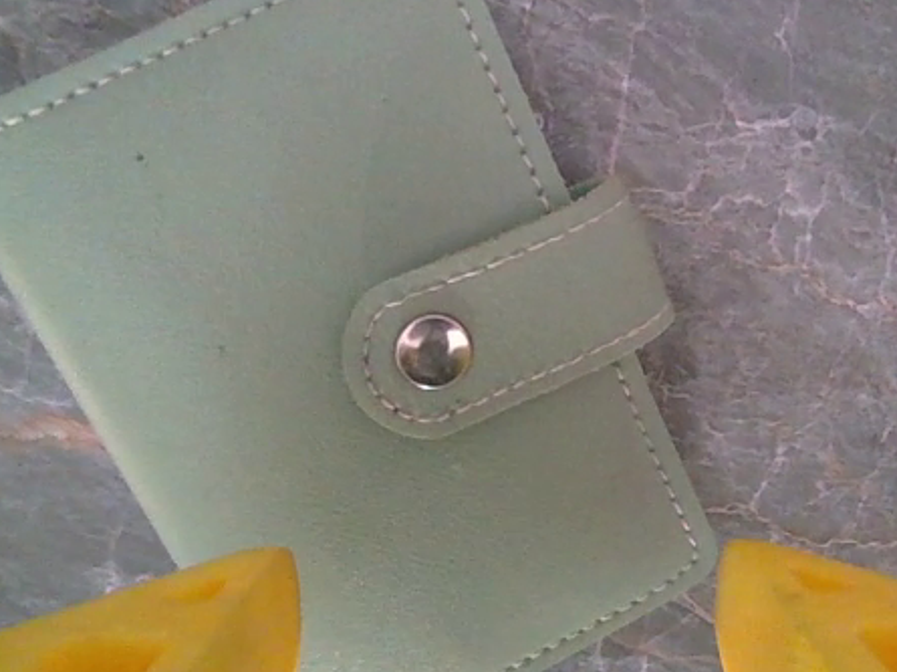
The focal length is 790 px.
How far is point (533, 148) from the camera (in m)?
0.11
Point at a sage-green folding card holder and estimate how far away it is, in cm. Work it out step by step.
Position in the image: (218, 208)
Edge pixels: (181, 16), (567, 653)
Apparent size = √((567 − 181)² + (653 − 16)²) = 745 px
Physical size ≈ 10.6 cm
Distance from the camera = focal length × physical size ÷ apparent size = 790 × 10.6 ÷ 745 = 11.2 cm
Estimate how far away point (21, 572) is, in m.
0.13
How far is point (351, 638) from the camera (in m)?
0.12
